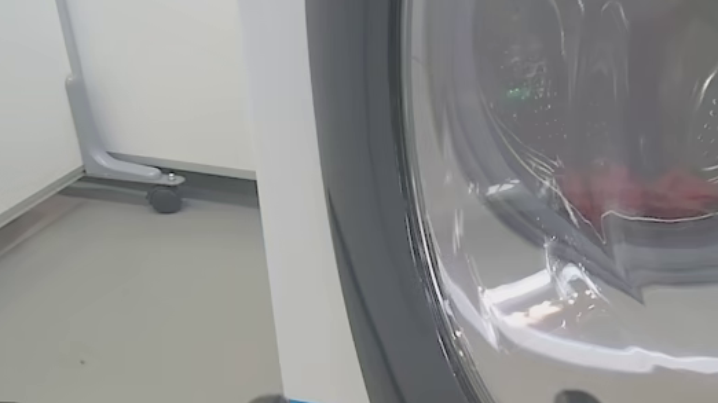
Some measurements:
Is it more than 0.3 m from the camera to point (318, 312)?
yes
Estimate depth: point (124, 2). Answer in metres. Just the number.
1.22
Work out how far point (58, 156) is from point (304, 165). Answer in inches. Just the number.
36
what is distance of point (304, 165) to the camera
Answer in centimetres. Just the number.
49
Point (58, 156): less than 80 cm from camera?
no
